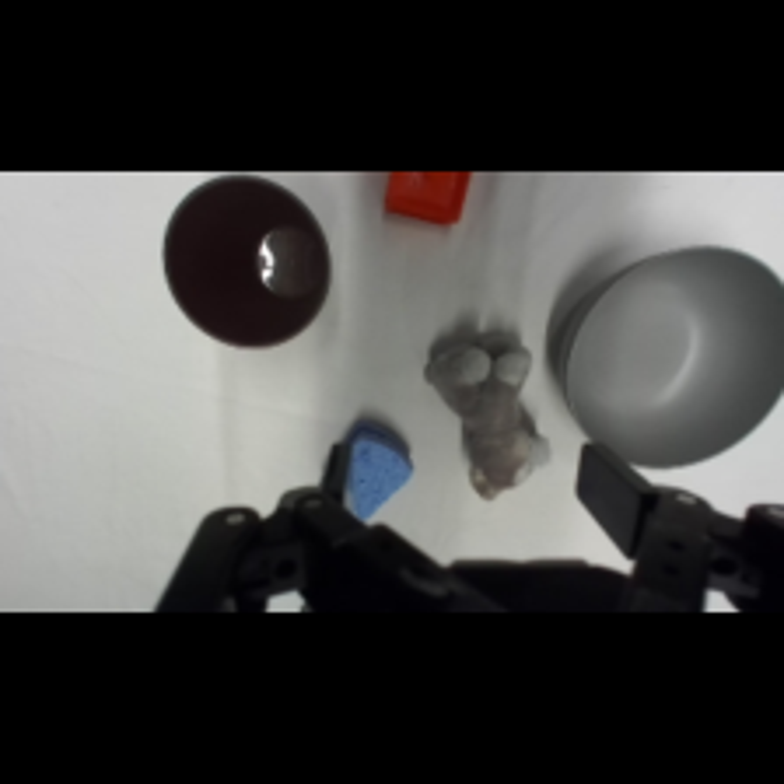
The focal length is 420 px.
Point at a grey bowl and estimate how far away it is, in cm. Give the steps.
Position in the image: (673, 362)
Endpoints: (670, 253), (670, 467)
Apparent size = 467 − 253 = 214 px
True size ≈ 17.5 cm
Distance = focal length × true size ÷ apparent size = 420 × 17.5 ÷ 214 = 34.3 cm
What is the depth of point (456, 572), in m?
0.090
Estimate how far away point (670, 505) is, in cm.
11.4
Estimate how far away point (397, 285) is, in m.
0.364
